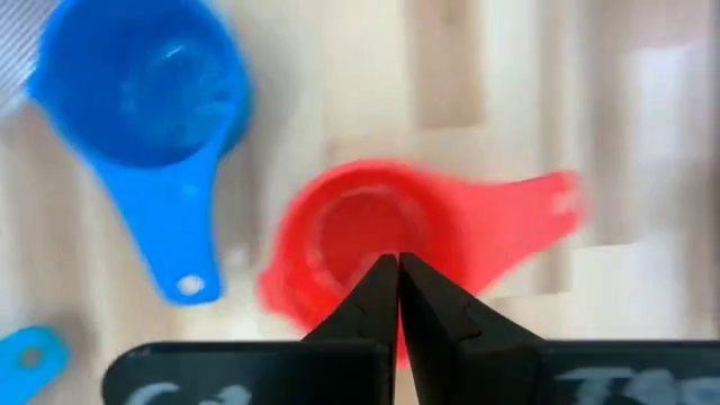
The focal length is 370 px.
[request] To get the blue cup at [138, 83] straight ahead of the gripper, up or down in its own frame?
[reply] Move the gripper up.
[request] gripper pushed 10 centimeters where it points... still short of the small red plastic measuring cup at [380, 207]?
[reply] No
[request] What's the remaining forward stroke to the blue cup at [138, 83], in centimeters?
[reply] 9.7 centimeters.
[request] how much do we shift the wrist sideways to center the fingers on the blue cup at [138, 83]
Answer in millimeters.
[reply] Best guess: 125 millimeters to the left.
